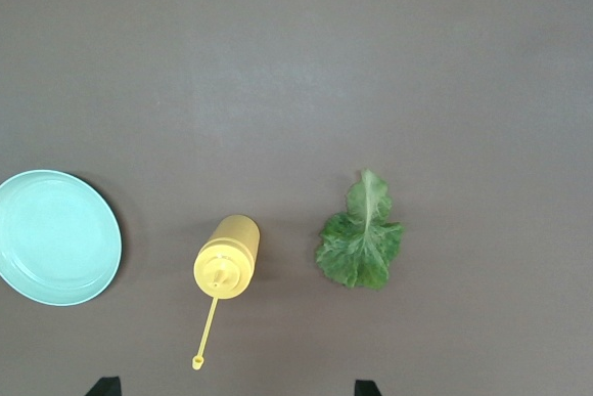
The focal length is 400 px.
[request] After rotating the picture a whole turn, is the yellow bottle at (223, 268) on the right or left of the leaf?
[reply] left
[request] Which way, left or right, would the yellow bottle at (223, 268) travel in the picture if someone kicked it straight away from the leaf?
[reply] left
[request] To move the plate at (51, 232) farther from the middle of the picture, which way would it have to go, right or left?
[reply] left
